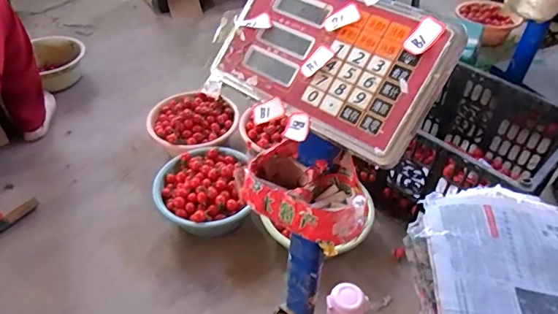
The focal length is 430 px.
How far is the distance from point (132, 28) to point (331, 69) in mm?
1494

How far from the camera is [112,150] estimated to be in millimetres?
1289

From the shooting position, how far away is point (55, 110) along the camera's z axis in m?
1.39

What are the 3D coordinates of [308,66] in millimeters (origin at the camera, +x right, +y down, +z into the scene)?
(31, -93, 445)

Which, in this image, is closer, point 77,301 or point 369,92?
point 369,92

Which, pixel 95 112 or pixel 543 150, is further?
pixel 95 112

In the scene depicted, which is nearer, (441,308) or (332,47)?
(332,47)

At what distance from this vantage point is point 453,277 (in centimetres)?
59.8

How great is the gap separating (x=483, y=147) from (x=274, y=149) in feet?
2.76

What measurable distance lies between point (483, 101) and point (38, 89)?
1233 mm

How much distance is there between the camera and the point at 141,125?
1331 mm

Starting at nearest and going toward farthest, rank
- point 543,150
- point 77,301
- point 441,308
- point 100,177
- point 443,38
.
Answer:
point 443,38
point 441,308
point 77,301
point 543,150
point 100,177

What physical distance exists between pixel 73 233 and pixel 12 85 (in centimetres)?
45.8

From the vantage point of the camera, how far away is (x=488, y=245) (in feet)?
2.11

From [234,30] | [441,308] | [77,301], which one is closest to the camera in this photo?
[234,30]

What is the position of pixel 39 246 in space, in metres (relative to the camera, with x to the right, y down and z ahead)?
(-0.562, 0.210, 1.011)

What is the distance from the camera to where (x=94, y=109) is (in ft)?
4.57

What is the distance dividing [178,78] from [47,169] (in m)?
0.53

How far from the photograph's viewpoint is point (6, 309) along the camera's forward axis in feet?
2.98

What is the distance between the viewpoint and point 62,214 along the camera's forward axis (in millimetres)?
1088

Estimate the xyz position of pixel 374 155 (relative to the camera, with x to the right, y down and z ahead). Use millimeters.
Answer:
(88, -1, 398)

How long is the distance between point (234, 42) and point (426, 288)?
42.5cm

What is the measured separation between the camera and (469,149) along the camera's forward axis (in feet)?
3.94
